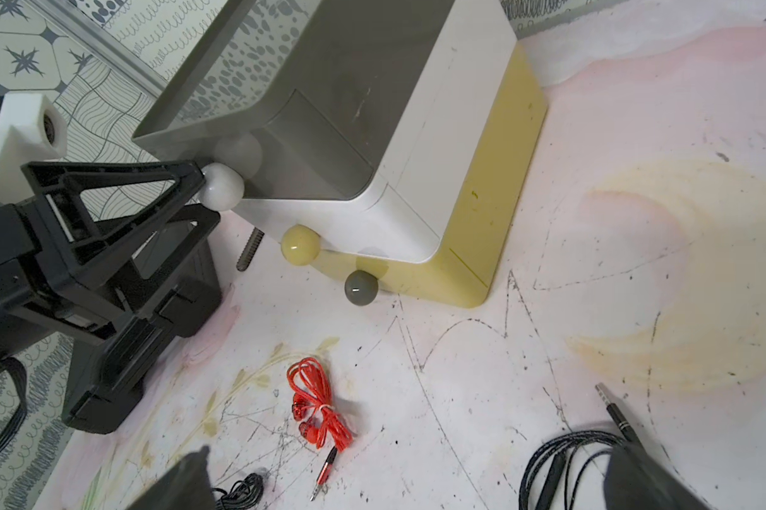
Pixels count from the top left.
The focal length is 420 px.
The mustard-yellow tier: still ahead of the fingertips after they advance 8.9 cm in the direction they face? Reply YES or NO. YES
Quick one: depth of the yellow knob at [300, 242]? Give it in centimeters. 31.2
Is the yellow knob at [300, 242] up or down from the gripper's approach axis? down
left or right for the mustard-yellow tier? right
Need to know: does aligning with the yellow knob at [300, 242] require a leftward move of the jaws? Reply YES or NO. YES
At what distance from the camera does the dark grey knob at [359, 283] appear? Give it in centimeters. 35.4
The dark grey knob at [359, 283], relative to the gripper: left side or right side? left
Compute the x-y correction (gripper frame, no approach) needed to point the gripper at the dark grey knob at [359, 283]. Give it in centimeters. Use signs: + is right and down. (-4.2, 10.8)
